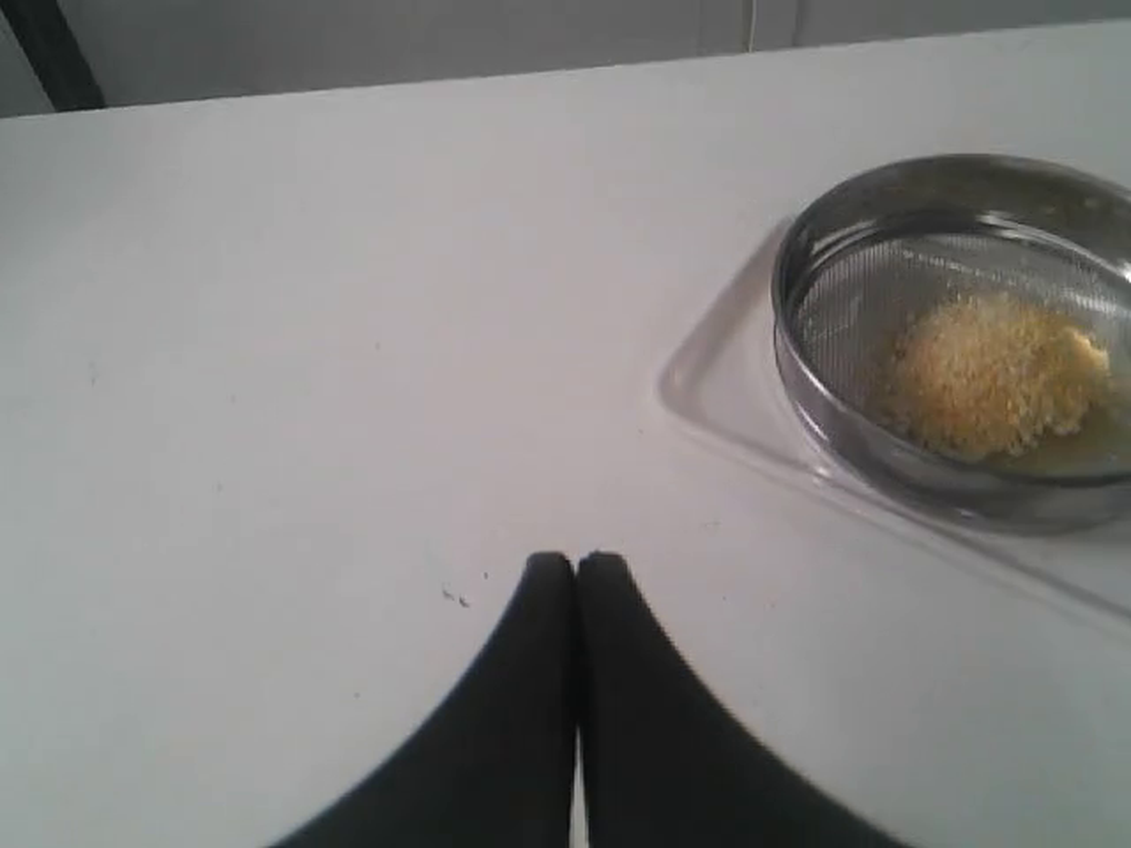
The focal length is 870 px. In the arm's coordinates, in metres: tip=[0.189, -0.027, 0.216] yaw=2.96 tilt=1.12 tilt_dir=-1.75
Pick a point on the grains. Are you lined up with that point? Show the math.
Grains: at (994, 371)
Going straight down, the gripper lands: below the picture
Gap right in the picture ≈ 0.196 m
Gap up in the picture ≈ 0.224 m
Picture right, in the arm's axes = (cos(yaw), sin(yaw)) = (cos(2.96), sin(2.96)) = (-0.984, 0.181)
Picture up, in the arm's axes = (-sin(yaw), cos(yaw)) = (-0.181, -0.984)
Move = gap right * picture right + gap up * picture up = 0.196 * (-0.984, 0.181) + 0.224 * (-0.181, -0.984) = (-0.233, -0.185) m
New position = tip + move = (0.189, -0.027) + (-0.233, -0.185) = (-0.044, -0.212) m
Distance to move = sqrt((-0.233)^2 + (-0.185)^2) = 0.298 m
Lined up (within 0.02 m)? 0.298 >= 0.02, so no
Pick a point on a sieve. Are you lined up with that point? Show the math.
Sieve: at (831, 265)
Going straight down, the gripper lands: below the picture
Gap right in the picture ≈ 0.145 m
Gap up in the picture ≈ 0.319 m
Picture right, in the arm's axes = (cos(yaw), sin(yaw)) = (cos(2.96), sin(2.96)) = (-0.984, 0.181)
Picture up, in the arm's axes = (-sin(yaw), cos(yaw)) = (-0.181, -0.984)
Move = gap right * picture right + gap up * picture up = 0.145 * (-0.984, 0.181) + 0.319 * (-0.181, -0.984) = (-0.200, -0.288) m
New position = tip + move = (0.189, -0.027) + (-0.200, -0.288) = (-0.011, -0.315) m
Distance to move = sqrt((-0.200)^2 + (-0.288)^2) = 0.351 m
Lined up (within 0.02 m)? 0.351 >= 0.02, so no
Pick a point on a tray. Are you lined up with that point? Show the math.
Tray: at (716, 378)
Going straight down, the gripper lands: below the picture
Gap right in the picture ≈ 0.076 m
Gap up in the picture ≈ 0.252 m
Picture right, in the arm's axes = (cos(yaw), sin(yaw)) = (cos(2.96), sin(2.96)) = (-0.984, 0.181)
Picture up, in the arm's axes = (-sin(yaw), cos(yaw)) = (-0.181, -0.984)
Move = gap right * picture right + gap up * picture up = 0.076 * (-0.984, 0.181) + 0.252 * (-0.181, -0.984) = (-0.120, -0.234) m
New position = tip + move = (0.189, -0.027) + (-0.120, -0.234) = (0.069, -0.261) m
Distance to move = sqrt((-0.120)^2 + (-0.234)^2) = 0.263 m
Lined up (within 0.02 m)? 0.263 >= 0.02, so no
